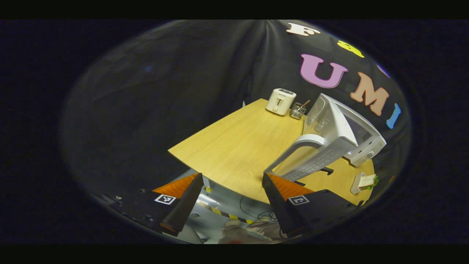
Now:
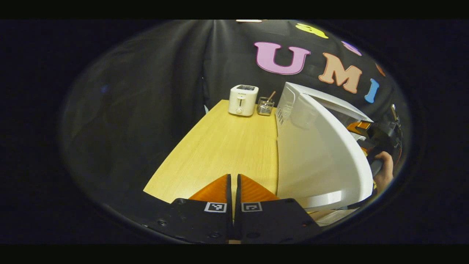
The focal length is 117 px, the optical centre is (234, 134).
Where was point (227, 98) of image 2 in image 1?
[267, 97]
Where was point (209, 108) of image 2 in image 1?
[246, 103]
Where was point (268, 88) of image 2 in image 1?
[305, 96]
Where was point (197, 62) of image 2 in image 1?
[248, 60]
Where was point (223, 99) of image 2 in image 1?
[262, 98]
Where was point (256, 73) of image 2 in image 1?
[297, 81]
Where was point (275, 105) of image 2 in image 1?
[306, 113]
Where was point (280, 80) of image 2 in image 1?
[316, 91]
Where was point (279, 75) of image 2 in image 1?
[316, 87]
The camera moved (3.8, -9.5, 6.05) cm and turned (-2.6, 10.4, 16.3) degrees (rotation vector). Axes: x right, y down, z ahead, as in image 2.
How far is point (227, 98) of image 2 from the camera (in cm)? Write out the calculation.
In image 1: (267, 97)
Lens distortion: too large to triangulate
Depth by eye ≈ 74.7 cm
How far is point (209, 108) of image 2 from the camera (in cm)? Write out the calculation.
In image 1: (246, 103)
Lens distortion: too large to triangulate
Depth by eye ≈ 83.1 cm
